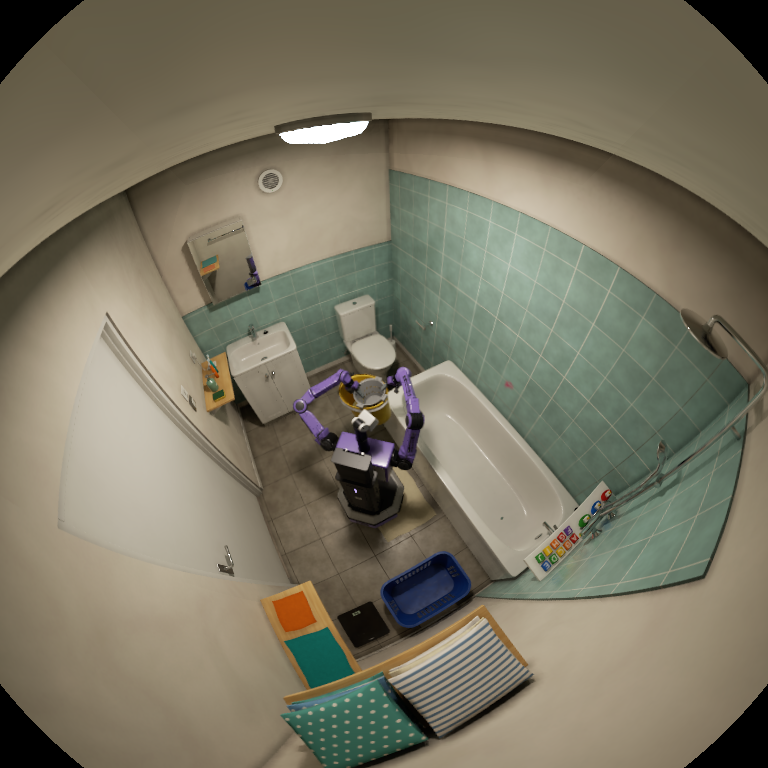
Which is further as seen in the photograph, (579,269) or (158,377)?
(158,377)

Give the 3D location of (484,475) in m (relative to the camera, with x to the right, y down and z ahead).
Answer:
(0.846, 0.770, 2.293)

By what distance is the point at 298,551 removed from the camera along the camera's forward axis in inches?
80.81

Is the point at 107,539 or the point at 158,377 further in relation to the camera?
the point at 158,377

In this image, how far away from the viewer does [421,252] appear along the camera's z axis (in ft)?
7.293

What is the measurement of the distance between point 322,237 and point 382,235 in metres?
0.583

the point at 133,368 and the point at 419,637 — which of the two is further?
the point at 419,637

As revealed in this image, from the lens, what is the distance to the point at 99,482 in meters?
0.581

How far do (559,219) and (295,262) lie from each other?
1.983 m

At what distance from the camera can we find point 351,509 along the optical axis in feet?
6.733

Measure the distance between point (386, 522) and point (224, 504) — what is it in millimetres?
1231

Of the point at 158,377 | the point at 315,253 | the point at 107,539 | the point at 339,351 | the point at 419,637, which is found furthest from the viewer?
the point at 339,351

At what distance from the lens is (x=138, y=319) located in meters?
1.149

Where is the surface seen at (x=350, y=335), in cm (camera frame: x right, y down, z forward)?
(-33.4, -48.4, 289.1)

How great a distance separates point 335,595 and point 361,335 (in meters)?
2.409

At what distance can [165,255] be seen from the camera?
1591 mm

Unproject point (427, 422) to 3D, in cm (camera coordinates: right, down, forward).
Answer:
(39.6, 35.1, 264.1)

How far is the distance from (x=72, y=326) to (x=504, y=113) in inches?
51.92

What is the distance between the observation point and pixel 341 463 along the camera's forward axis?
1446 millimetres

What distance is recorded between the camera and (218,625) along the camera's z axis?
2.218 ft

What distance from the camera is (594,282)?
1.052 meters

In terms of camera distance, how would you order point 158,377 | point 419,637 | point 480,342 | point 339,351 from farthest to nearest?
point 339,351 → point 480,342 → point 419,637 → point 158,377

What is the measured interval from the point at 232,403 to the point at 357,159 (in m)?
2.579
